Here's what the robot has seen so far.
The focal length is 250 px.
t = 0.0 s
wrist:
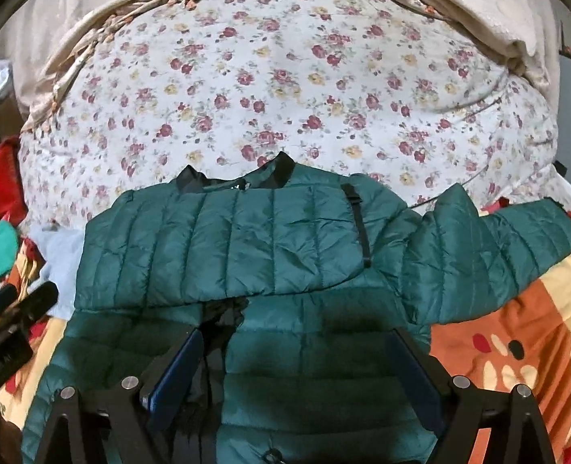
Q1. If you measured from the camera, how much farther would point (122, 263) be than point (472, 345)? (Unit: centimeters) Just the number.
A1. 5.3

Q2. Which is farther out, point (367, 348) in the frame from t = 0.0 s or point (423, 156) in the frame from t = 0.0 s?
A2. point (423, 156) in the frame from t = 0.0 s

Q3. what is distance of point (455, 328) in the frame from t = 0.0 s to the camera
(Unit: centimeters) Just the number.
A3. 23.5

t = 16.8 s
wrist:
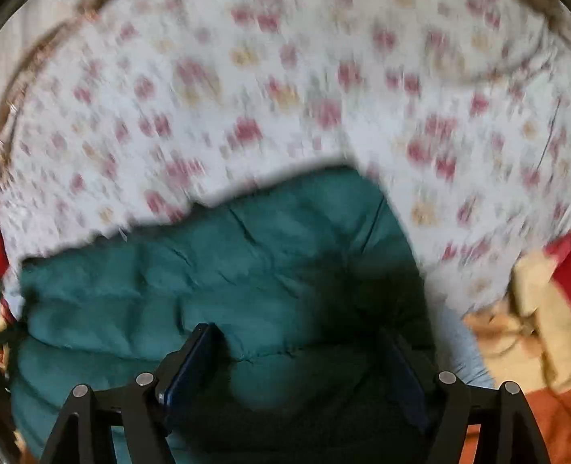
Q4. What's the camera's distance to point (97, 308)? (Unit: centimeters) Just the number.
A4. 13.0

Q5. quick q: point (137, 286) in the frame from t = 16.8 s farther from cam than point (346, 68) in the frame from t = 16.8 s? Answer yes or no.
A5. No

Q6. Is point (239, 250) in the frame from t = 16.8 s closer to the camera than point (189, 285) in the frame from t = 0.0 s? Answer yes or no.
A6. Yes

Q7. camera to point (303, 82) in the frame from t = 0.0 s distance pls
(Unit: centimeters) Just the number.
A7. 36.4

